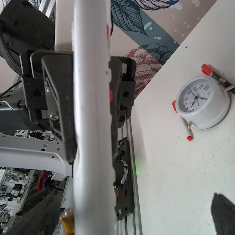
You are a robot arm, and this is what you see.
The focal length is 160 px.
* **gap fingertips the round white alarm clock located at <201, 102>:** 22 centimeters
